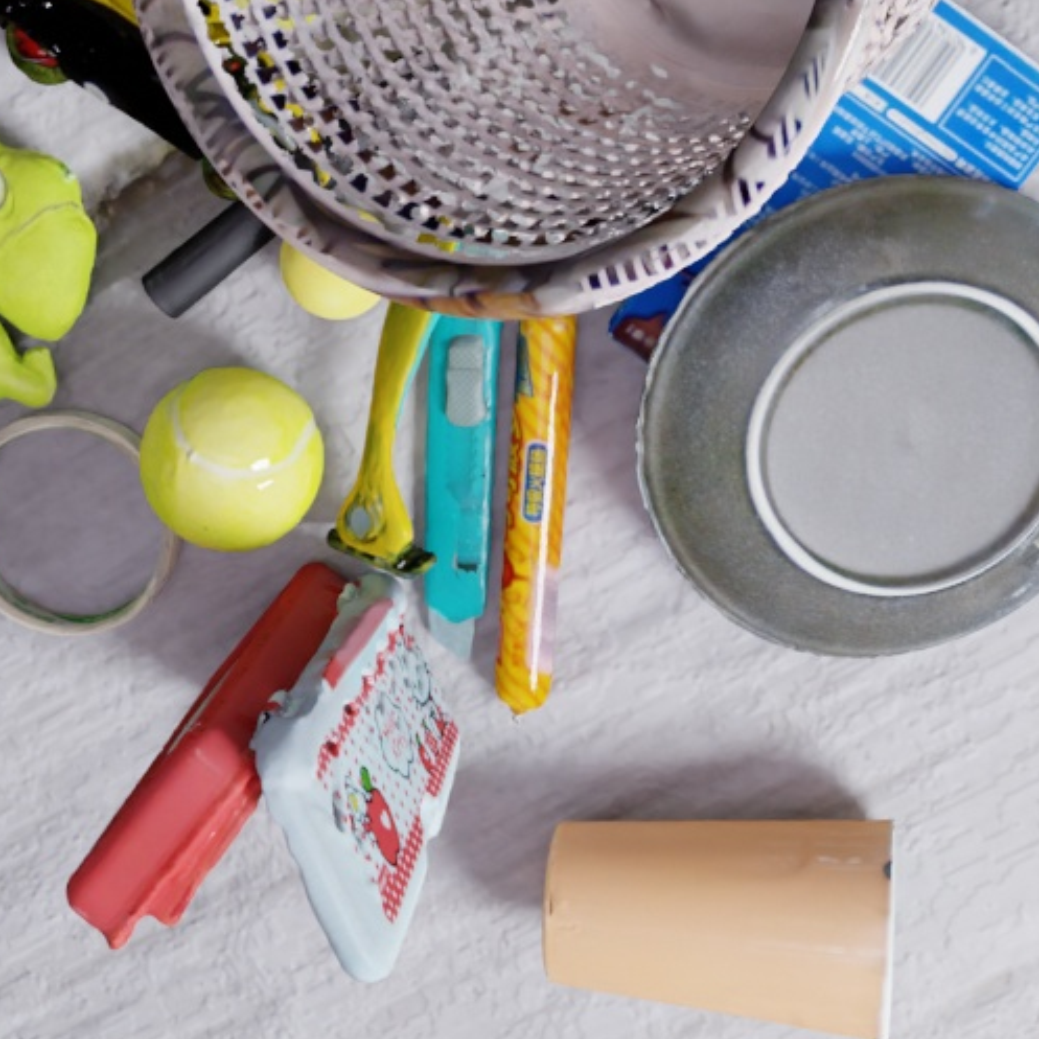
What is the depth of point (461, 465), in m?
0.689
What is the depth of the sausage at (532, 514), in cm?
69.3
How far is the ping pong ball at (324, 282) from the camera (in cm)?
67.2
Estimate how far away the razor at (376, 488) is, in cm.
68.0
